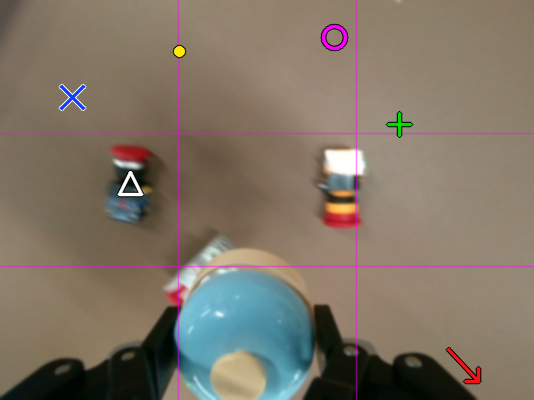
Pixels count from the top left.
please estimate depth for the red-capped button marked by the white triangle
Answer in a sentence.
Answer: The red-capped button marked by the white triangle lies at roughly 33 centimetres from the camera.
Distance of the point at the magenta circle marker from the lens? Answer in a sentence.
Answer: From the lens, the point at the magenta circle marker is about 30 centimetres away.
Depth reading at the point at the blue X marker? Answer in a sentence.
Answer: Looking through the camera, the point at the blue X marker is about 35 centimetres away.
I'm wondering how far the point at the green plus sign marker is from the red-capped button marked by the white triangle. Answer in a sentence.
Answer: The segment joining the red-capped button marked by the white triangle and the point at the green plus sign marker has a length of 28 centimetres.
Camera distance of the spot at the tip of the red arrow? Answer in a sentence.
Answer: The camera is separated from the spot at the tip of the red arrow by 36 centimetres.
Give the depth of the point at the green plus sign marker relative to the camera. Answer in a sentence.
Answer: From the viewpoint of this photo, the point at the green plus sign marker is 31 centimetres away.
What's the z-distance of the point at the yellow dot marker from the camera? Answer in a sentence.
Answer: The distance between the camera and the point at the yellow dot marker comes out to 32 centimetres.
